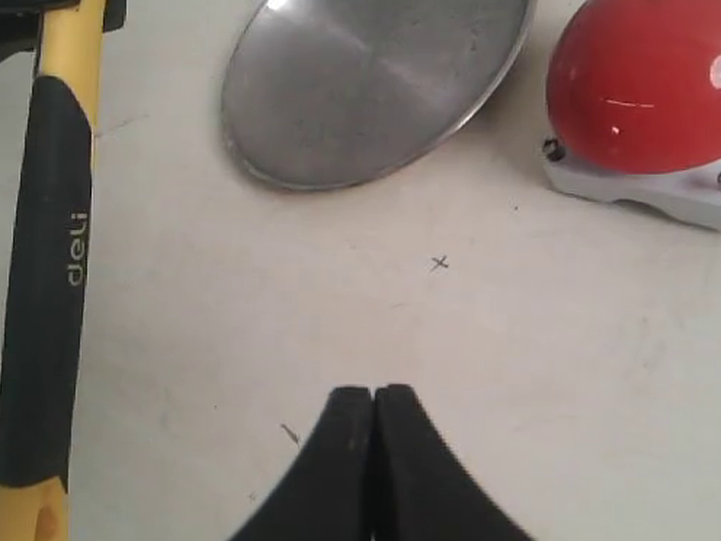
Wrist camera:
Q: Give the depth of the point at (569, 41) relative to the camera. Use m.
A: 0.274
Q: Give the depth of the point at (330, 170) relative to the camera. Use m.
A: 0.388
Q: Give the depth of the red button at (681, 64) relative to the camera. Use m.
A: 0.243
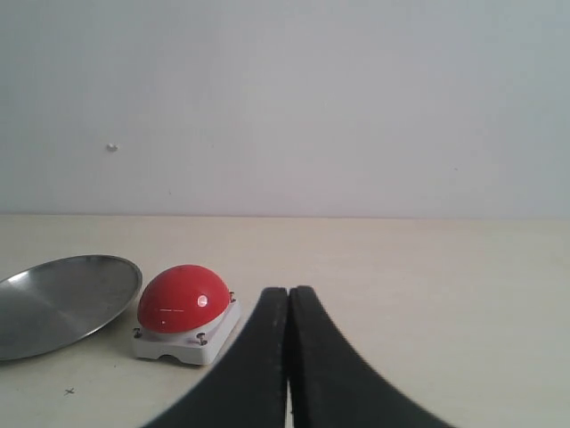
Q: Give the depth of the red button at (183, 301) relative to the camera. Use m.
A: 0.420
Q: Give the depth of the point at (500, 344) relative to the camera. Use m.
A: 0.421
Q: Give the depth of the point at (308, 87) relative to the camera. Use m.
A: 0.642
